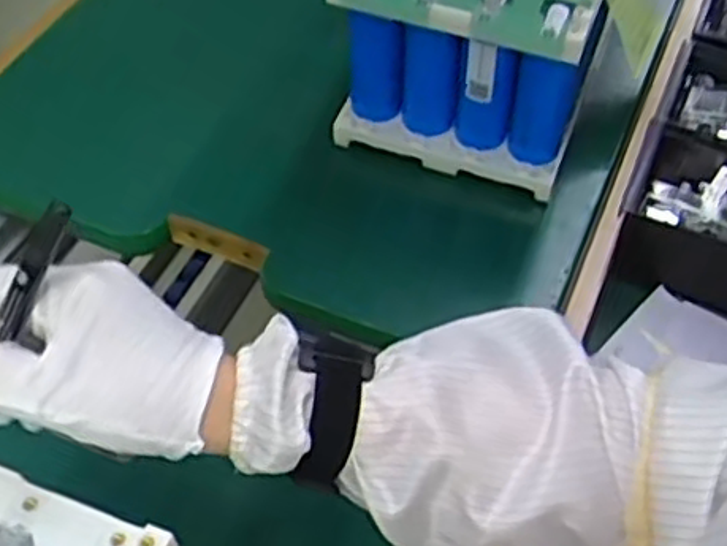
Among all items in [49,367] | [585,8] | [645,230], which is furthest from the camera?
[645,230]

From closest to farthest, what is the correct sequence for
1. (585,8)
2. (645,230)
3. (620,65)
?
(585,8), (645,230), (620,65)

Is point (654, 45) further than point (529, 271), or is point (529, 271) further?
point (654, 45)

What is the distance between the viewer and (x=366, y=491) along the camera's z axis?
1.344ft

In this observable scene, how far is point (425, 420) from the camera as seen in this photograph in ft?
1.31

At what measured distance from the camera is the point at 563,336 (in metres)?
0.43

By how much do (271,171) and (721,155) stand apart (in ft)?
1.13

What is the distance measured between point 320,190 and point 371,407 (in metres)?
0.34

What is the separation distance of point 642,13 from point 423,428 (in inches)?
18.04

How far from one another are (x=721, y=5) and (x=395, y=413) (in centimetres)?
56.0

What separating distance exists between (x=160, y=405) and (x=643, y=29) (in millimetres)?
514

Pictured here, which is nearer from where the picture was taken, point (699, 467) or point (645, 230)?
point (699, 467)

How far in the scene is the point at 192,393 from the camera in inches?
15.41

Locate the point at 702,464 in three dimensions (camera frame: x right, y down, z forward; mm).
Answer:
(143, 81, 376)

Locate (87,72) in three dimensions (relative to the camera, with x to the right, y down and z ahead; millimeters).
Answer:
(-211, -154, 724)

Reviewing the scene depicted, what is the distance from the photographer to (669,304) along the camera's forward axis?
65.9 centimetres

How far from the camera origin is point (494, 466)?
1.327ft

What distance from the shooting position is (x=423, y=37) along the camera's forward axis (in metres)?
0.61

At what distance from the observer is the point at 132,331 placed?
38.4 cm

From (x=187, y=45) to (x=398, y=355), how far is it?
40.5cm

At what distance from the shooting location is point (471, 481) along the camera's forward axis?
0.40 meters

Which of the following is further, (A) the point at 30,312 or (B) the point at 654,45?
(B) the point at 654,45

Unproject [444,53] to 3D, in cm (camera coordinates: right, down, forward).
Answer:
(5.4, -14.7, 61.1)
